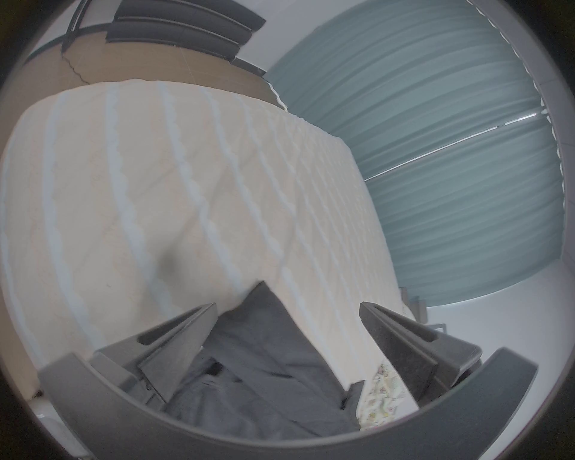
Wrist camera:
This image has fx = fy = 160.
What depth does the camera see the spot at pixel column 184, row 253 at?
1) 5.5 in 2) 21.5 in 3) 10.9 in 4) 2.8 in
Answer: 1
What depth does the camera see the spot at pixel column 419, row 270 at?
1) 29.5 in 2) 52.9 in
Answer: 2
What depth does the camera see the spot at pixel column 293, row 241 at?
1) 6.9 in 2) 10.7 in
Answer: 2
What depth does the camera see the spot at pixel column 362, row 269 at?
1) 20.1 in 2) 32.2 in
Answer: 1
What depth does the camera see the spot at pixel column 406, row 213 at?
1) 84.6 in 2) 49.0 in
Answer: 2
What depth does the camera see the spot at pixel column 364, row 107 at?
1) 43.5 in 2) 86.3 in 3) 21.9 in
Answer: 1
